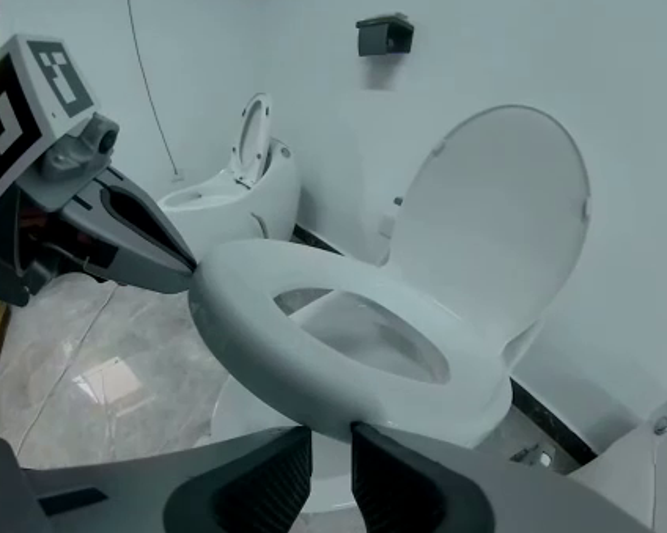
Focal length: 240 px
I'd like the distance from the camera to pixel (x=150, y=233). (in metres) Roughly 0.158 metres
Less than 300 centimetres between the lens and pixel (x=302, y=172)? Yes
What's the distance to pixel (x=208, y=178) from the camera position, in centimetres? Roughly 150.8 centimetres
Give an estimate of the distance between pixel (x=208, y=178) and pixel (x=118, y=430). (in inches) Roughly 59.5 inches
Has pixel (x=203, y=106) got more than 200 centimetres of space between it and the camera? No
